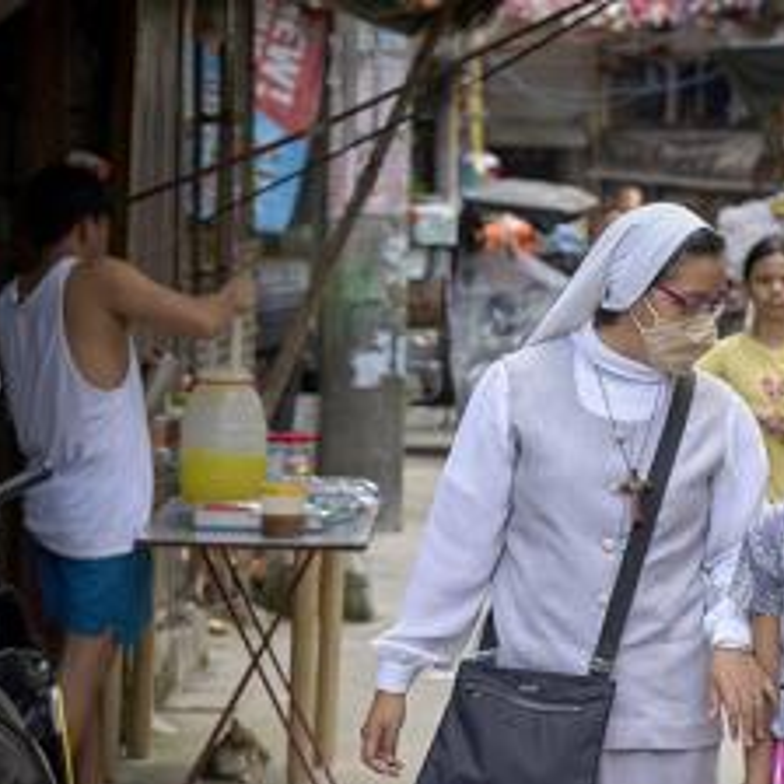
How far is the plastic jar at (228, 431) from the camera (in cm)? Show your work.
Edge pixels: (222, 374), (222, 502)
Physical span ≈ 36.6 cm
Apparent span = 502 − 374 = 128 px
Focal length ≈ 3410 px
Depth = focal length × physical span ÷ apparent span = 3410 × 36.6 ÷ 128 = 975.0 cm
